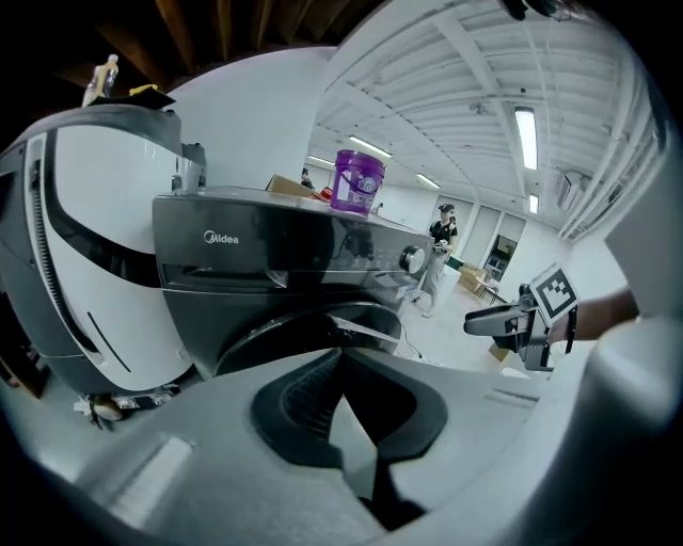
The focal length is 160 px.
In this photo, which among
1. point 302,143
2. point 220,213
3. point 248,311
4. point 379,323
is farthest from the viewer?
point 302,143

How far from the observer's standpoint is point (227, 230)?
0.181 m

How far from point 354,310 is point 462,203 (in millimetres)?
6419

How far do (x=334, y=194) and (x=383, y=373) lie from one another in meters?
0.503

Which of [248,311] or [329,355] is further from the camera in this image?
[248,311]

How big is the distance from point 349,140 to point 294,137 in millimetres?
2929

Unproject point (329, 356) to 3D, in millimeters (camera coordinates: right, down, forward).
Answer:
(-7, 54, 95)

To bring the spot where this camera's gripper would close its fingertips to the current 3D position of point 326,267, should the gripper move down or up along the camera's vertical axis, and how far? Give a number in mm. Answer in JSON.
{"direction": "up", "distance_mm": 62}

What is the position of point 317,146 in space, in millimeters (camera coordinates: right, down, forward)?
(-678, -3793, 4115)

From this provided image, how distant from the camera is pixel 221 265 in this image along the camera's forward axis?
0.639 ft

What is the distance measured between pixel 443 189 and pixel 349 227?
6.438 meters

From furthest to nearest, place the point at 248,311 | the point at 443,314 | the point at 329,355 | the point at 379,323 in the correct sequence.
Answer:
the point at 443,314 → the point at 379,323 → the point at 248,311 → the point at 329,355

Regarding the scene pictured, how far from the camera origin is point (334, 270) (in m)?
0.275

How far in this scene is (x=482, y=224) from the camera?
4.091 metres

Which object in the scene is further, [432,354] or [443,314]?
[443,314]

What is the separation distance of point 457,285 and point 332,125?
16.461ft

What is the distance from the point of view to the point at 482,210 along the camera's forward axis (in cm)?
405.0

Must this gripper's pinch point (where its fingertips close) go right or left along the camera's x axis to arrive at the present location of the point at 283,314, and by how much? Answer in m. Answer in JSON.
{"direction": "left", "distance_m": 0.101}

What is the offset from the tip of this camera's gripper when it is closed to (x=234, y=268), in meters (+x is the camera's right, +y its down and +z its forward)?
(-0.157, -0.059, 0.095)

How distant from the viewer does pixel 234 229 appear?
0.184 m

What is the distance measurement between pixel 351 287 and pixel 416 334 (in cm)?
192.5

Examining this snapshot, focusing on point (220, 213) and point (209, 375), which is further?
point (209, 375)

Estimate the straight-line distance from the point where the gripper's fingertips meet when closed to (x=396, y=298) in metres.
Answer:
0.335

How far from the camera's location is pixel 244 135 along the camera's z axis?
39.84 inches

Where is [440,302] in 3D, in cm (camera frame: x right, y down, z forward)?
(186.7, 56.4, 270.2)

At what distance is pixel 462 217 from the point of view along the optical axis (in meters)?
4.568

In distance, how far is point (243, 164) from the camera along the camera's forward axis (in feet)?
3.732
